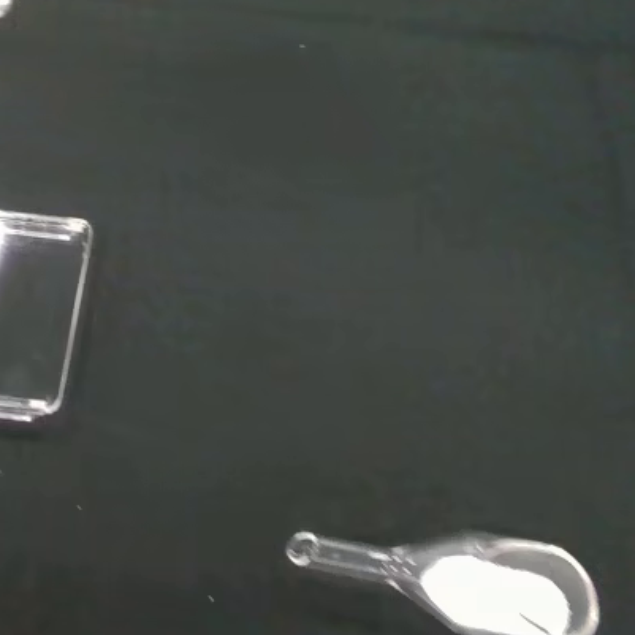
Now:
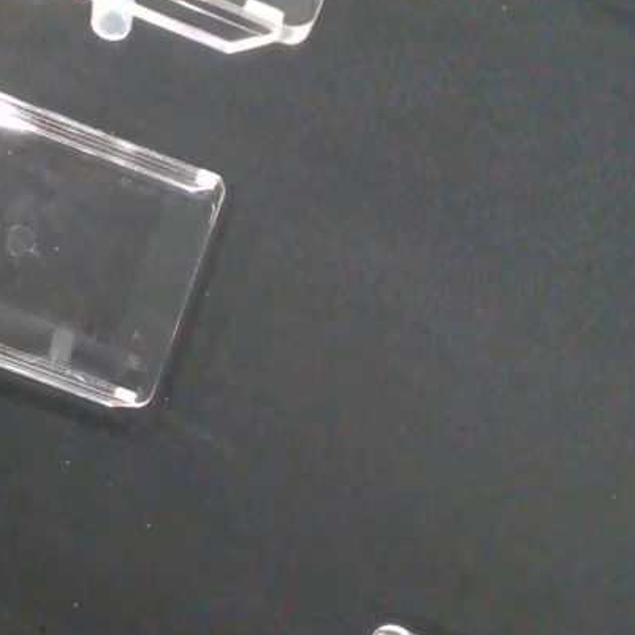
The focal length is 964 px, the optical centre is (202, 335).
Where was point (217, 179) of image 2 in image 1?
[84, 223]
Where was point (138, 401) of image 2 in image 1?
[49, 406]
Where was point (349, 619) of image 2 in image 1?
[269, 542]
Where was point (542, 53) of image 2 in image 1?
[337, 67]
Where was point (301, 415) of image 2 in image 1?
[194, 389]
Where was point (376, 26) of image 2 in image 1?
[193, 79]
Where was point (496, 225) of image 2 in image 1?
[329, 205]
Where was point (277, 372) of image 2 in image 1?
[167, 360]
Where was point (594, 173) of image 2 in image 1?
[403, 147]
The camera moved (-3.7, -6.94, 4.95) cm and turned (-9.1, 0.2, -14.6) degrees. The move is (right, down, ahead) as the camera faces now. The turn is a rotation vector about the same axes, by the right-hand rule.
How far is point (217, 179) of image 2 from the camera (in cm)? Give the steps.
Match in image 1: (84, 223)
Lens distortion: small
Without the rotation = (84, 223) rotated by (9.1, -0.2, 14.6) degrees = (130, 37)
Shift in y = 37 − 179 = -142 px
Pixels from centre = 37 − 335 = -298 px
Depth = (focal length × move down − pixels from centre × move ahead) / shift = (964 × (-6.94) − (-298) × 4.95) / (-142) = (-6690.16 − (-1475.1)) / (-142) = -5215.06 / (-142) = 36.7 cm
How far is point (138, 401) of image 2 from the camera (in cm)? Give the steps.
Match in image 1: (49, 406)
Lens distortion: small
Without the rotation = (49, 406) rotated by (9.1, -0.2, 14.6) degrees = (51, 213)
Shift in y = 213 − 401 = -188 px
Pixels from centre = 213 − 335 = -122 px
Depth = (focal length × move down − pixels from centre × move ahead) / shift = (964 × (-6.94) − (-122) × 4.95) / (-188) = (-6690.16 − (-603.9)) / (-188) = -6086.26 / (-188) = 32.4 cm
